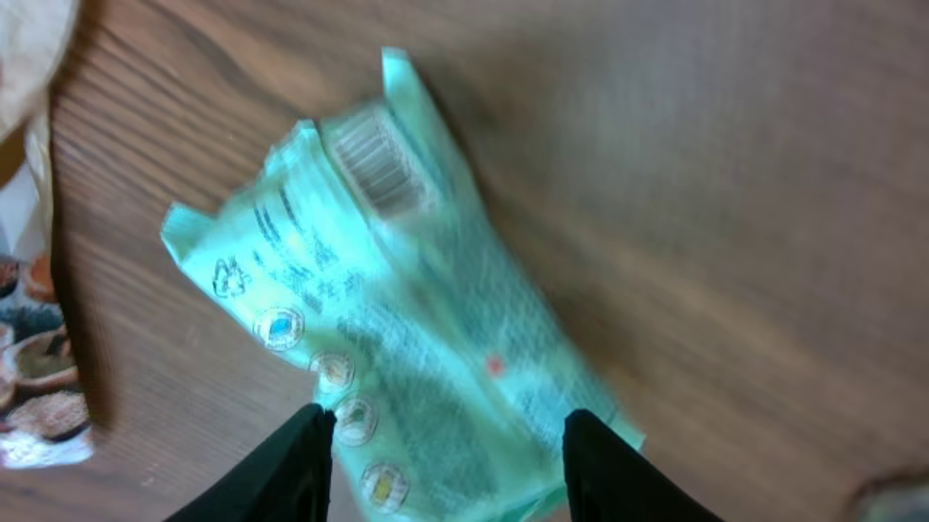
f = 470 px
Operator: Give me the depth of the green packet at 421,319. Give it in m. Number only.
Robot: 0.123
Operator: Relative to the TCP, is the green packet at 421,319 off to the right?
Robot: no
